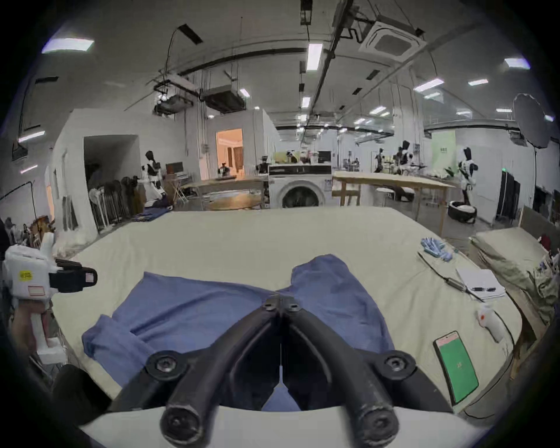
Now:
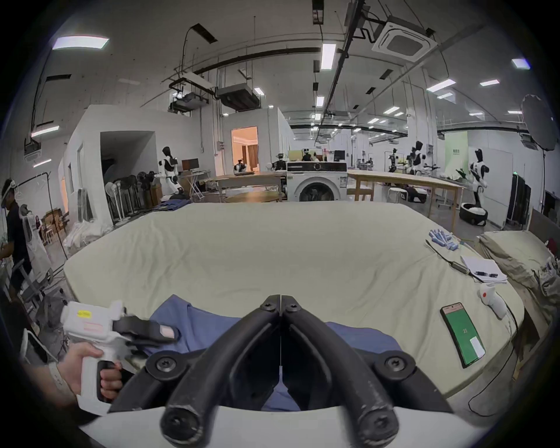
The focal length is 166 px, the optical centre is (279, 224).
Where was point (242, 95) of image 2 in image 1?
[227, 97]
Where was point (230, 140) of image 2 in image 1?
[215, 143]
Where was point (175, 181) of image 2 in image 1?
[158, 186]
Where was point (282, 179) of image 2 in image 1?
[265, 183]
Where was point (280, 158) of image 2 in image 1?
[264, 161]
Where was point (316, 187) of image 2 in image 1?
[300, 190]
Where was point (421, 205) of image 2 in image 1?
[409, 204]
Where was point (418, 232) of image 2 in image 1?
[409, 243]
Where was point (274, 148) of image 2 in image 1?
[260, 149]
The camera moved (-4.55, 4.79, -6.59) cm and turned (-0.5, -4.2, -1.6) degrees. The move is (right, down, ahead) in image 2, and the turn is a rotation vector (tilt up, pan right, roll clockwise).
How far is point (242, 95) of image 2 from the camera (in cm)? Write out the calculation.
In image 1: (227, 97)
Lens distortion: too large to triangulate
Estimated depth ≈ 426.7 cm
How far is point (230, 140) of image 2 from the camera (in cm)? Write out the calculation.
In image 1: (215, 143)
Lens distortion: too large to triangulate
Estimated depth ≈ 607.0 cm
